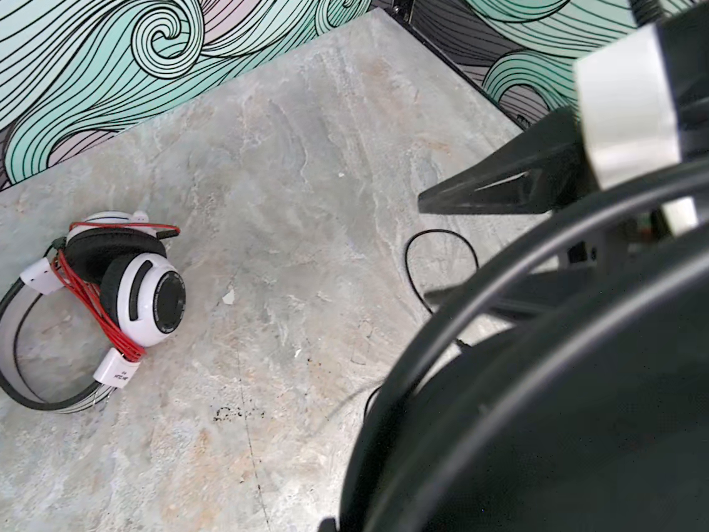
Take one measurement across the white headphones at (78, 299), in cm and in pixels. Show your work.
True span: about 16.0 cm
Endpoints: (37, 261), (141, 356)
Apparent span = sqrt((141 - 37)^2 + (356 - 261)^2) = 141 px
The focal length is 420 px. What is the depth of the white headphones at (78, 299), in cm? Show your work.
Depth = focal length * true span / apparent span = 420 * 16.0 / 141 = 47.7 cm
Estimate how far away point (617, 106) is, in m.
0.114
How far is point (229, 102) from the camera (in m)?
0.679
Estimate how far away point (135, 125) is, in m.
0.659
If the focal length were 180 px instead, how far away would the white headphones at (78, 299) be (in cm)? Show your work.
Depth = focal length * true span / apparent span = 180 * 16.0 / 141 = 20.4 cm
